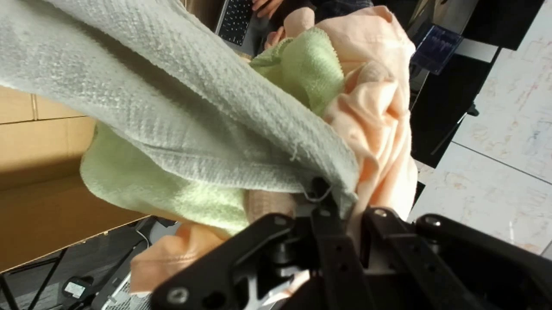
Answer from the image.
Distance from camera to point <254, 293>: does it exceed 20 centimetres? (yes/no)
No.

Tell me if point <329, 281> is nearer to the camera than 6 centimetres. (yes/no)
No.

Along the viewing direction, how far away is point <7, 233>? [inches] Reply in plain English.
In camera coordinates, point <7, 233> has a depth of 25.4 inches.

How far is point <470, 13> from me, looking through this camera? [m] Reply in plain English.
The z-distance from the camera to point <470, 13> is 2.426 metres.

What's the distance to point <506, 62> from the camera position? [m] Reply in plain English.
In this image, the depth of point <506, 62> is roughly 2.430 metres.

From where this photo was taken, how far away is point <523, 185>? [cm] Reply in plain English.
Point <523, 185> has a depth from the camera of 241.6 centimetres.

